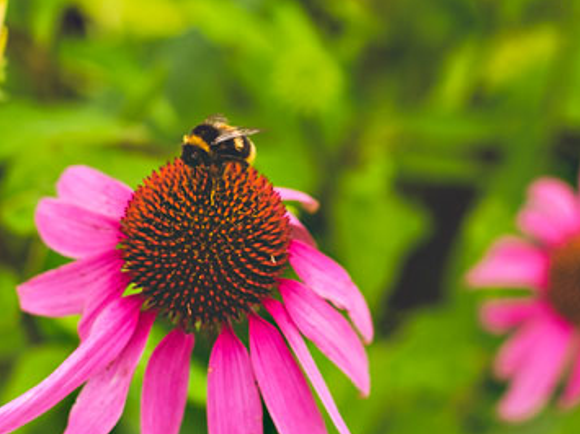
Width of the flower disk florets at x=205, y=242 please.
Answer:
3.3 centimetres
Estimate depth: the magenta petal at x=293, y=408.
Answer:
31.1 centimetres
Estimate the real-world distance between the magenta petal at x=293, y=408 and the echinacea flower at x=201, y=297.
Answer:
2.8 centimetres
